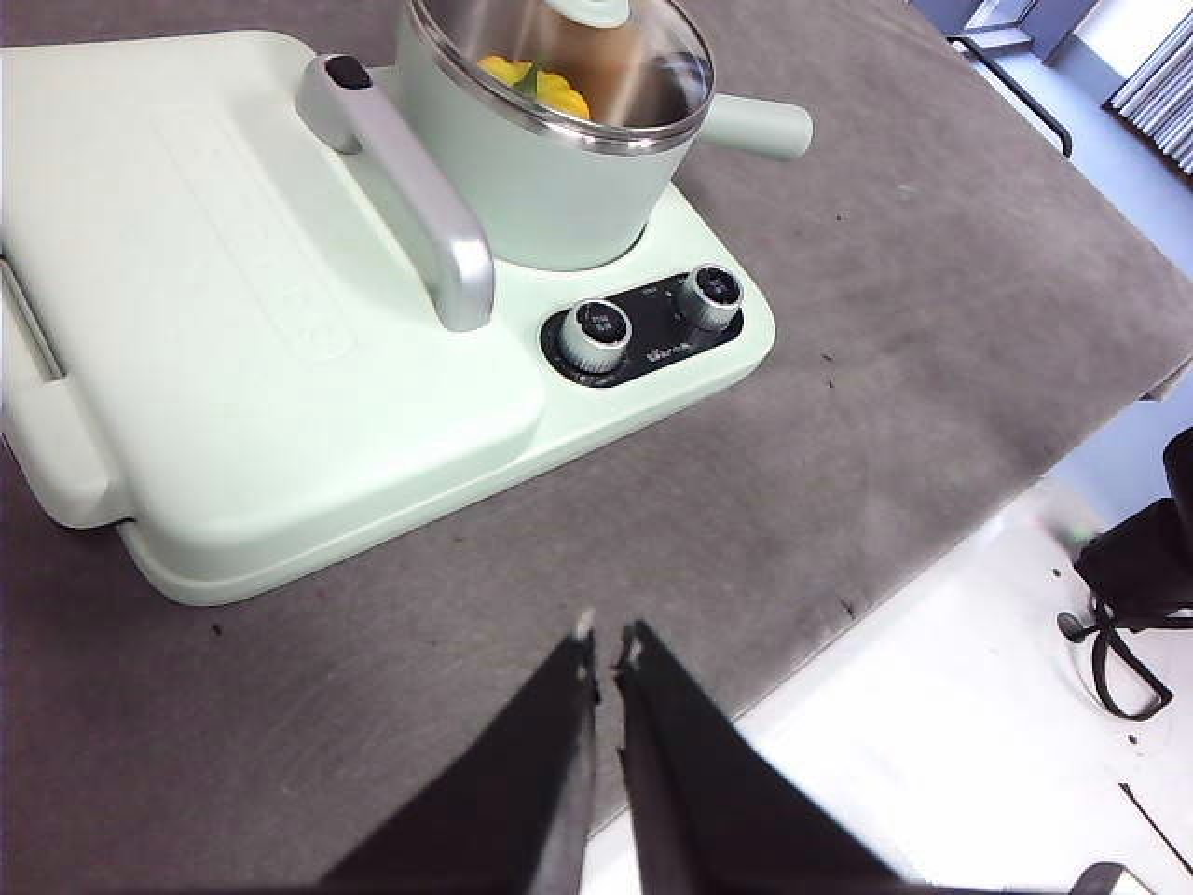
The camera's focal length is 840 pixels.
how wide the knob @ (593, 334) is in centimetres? 3.4 cm
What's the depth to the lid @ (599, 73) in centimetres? 44.9 cm
